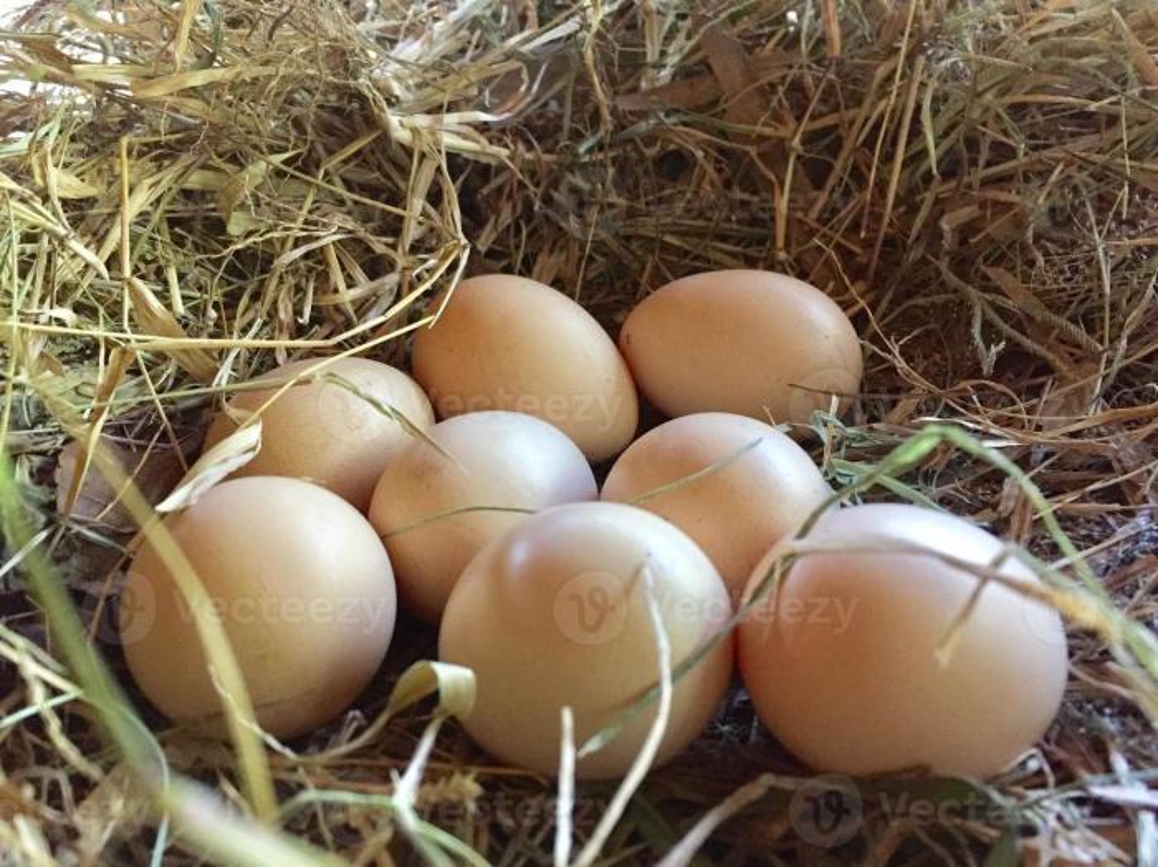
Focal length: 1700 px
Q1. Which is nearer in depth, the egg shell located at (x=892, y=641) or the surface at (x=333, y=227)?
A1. egg shell located at (x=892, y=641)

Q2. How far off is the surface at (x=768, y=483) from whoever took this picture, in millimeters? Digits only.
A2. 295

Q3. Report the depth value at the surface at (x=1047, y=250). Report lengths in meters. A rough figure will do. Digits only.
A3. 0.37

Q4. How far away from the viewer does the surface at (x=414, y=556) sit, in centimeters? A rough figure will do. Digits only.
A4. 30

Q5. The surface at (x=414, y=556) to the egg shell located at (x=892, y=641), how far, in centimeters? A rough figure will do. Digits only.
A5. 9

